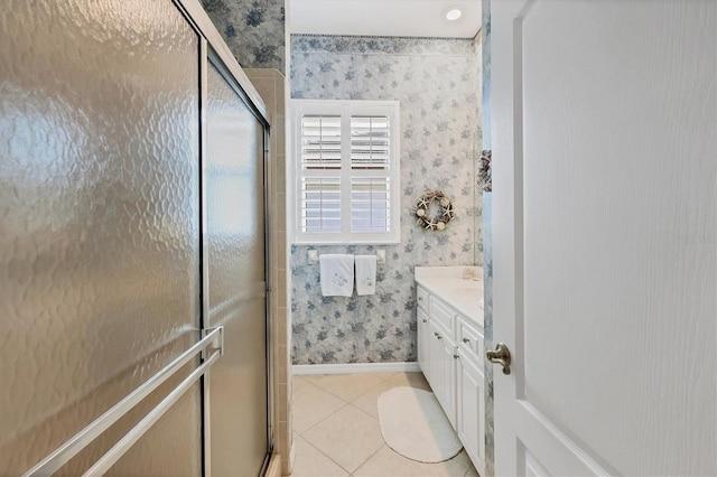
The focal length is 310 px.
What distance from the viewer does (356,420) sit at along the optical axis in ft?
6.61

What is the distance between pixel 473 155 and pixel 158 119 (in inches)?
103

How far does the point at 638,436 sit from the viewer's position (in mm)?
454

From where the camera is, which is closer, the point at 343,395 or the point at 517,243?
the point at 517,243

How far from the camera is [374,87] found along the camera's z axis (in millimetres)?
2736

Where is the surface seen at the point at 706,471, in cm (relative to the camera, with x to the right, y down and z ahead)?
(42, 28, 37)

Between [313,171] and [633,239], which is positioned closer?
[633,239]

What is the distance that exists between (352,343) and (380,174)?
152 centimetres

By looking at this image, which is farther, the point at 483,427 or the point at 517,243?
the point at 483,427

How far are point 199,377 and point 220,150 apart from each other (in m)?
0.67

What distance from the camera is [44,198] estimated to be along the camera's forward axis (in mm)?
402

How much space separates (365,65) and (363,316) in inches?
87.2

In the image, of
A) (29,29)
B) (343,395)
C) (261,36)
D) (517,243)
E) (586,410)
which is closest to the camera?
(29,29)

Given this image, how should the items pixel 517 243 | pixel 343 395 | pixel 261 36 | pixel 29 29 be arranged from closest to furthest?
pixel 29 29, pixel 517 243, pixel 261 36, pixel 343 395

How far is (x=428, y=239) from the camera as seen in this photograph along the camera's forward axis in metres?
2.77

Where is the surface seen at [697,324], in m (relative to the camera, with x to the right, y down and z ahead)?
(0.42, 0.11, 0.38)

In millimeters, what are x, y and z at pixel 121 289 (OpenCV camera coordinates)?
(-410, 88, 536)

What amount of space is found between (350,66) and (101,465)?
2.94 meters

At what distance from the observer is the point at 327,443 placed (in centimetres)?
180

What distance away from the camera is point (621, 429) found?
479mm

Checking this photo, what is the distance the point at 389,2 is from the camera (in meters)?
2.33

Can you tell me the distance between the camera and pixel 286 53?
5.28ft

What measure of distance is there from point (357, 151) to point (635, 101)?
2.41 meters
